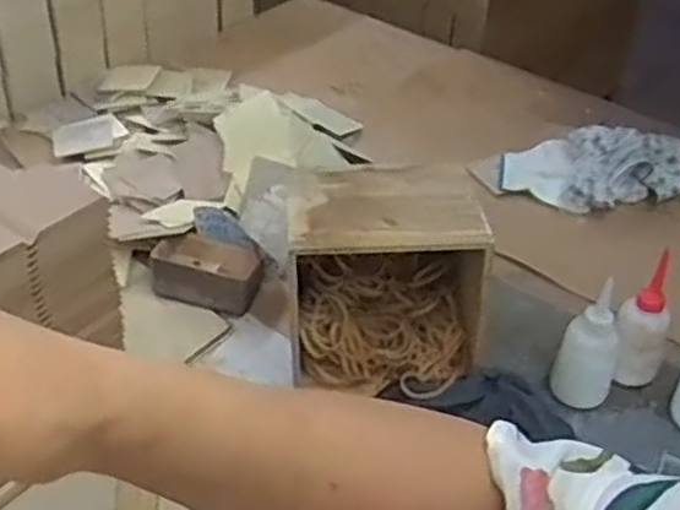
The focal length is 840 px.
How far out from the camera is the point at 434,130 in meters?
1.45

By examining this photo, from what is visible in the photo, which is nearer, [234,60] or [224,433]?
[224,433]

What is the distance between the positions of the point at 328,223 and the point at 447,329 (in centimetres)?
19.9

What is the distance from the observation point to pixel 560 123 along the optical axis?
142.8 cm

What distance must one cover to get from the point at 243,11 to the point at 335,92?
0.896 feet

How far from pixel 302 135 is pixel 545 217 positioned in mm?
365

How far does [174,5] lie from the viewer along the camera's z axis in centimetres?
151.2

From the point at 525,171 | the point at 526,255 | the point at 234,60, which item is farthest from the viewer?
the point at 234,60

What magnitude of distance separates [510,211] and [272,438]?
91.7 cm

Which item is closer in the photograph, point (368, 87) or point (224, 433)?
point (224, 433)

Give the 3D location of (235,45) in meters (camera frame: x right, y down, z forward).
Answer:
(-0.201, -0.404, 1.629)

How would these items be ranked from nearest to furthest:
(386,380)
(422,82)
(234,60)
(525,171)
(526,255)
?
1. (386,380)
2. (526,255)
3. (525,171)
4. (422,82)
5. (234,60)

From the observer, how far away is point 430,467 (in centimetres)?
34.7

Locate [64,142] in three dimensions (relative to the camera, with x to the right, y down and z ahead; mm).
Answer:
(-411, -167, 1253)

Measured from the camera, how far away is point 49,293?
2.414 ft

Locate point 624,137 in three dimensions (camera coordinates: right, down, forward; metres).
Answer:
(0.406, -0.167, 1.206)

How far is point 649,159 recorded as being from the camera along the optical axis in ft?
4.01

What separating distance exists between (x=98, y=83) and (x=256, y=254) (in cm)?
55.8

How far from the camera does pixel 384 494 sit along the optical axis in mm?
337

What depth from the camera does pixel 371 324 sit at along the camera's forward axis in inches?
35.86

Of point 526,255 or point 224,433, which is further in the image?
point 526,255

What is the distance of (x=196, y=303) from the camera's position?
101.5cm

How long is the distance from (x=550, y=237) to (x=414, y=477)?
856 millimetres
